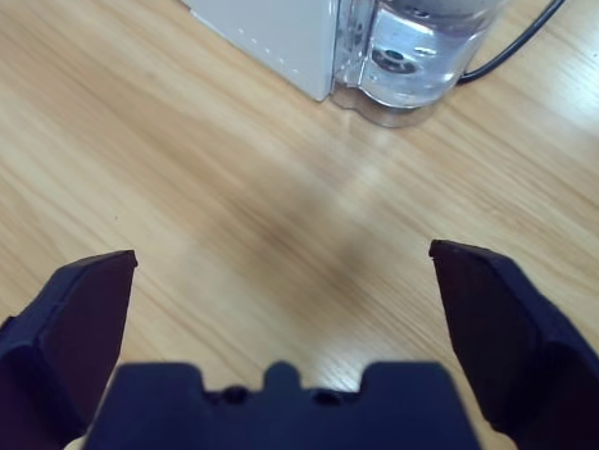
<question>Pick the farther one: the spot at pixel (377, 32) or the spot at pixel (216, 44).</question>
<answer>the spot at pixel (216, 44)</answer>
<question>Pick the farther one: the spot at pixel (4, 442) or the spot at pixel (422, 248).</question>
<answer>the spot at pixel (422, 248)</answer>
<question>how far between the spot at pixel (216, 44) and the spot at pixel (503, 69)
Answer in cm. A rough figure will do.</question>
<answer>21 cm</answer>
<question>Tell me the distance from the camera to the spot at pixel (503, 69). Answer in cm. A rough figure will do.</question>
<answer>29 cm</answer>
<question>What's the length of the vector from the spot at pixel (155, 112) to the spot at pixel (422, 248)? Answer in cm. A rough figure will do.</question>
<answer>21 cm</answer>
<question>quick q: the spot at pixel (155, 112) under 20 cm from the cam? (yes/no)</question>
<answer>no</answer>
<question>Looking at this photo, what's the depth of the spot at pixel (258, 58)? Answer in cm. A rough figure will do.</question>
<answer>29 cm</answer>
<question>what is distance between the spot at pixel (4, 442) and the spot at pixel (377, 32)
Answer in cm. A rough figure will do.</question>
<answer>22 cm</answer>
